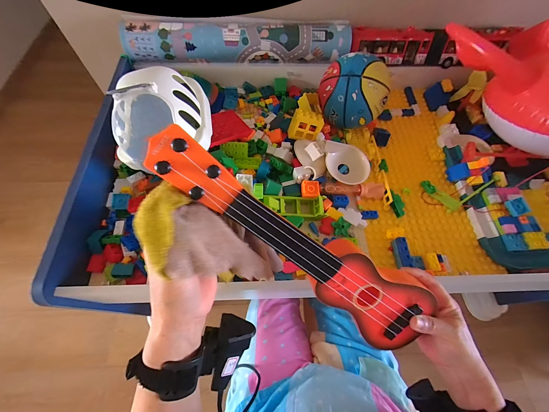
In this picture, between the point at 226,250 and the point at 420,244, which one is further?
the point at 420,244

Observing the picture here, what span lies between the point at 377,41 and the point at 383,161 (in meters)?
0.291

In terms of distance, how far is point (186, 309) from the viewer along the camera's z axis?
21.1 centimetres

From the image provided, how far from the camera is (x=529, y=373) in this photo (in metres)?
1.027

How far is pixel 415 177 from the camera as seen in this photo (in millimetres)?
561

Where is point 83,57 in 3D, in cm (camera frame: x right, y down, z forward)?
(-50.1, -38.8, 64.2)

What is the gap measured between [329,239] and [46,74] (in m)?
1.934

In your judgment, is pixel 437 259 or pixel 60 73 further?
pixel 60 73

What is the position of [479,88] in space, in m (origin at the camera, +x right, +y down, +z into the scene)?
(0.518, -0.297, 0.621)

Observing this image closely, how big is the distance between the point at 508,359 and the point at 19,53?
3.082 m

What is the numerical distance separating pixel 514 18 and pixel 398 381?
917 millimetres

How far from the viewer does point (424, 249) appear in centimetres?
48.5

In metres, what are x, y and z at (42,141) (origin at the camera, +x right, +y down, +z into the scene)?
(-1.347, -0.374, 1.427)

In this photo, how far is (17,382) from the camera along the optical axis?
2.925 ft

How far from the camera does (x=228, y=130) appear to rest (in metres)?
0.558

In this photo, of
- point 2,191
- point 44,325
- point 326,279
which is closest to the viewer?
point 326,279

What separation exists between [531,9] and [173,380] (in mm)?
1023

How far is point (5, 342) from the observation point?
0.948 meters

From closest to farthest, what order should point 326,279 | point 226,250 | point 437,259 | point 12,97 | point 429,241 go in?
1. point 226,250
2. point 326,279
3. point 437,259
4. point 429,241
5. point 12,97

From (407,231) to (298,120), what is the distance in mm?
323

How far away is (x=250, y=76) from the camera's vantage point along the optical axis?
0.643m

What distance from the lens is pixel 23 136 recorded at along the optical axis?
1.396 meters
